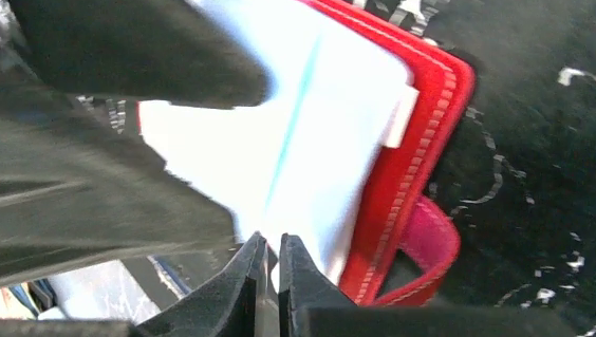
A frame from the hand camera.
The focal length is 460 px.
Between pixel <573, 236> and the pale blue sheet at pixel <313, 143>, the greater distance from the camera belongs to the pale blue sheet at pixel <313, 143>.
The pale blue sheet at pixel <313, 143> lies at a distance from pixel <515, 257> of about 68 millimeters.
Of pixel <96, 239> and pixel <260, 129>, the camera is farther from pixel <260, 129>.
Pixel <535, 302> is at a depth of 124 millimeters.
